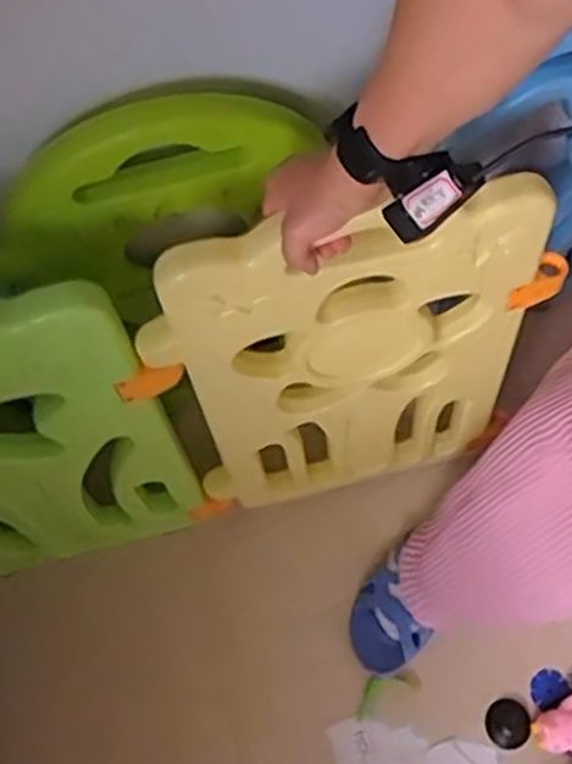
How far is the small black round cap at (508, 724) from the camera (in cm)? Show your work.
Opposite edges: (508, 697), (508, 751)
Real size ≈ 6.7 cm
Size in pixels = 751 − 697 = 54 px
Focal length ≈ 840 px
Distance from the camera = focal length × real size / size in pixels = 840 × 6.7 / 54 = 104.2 cm
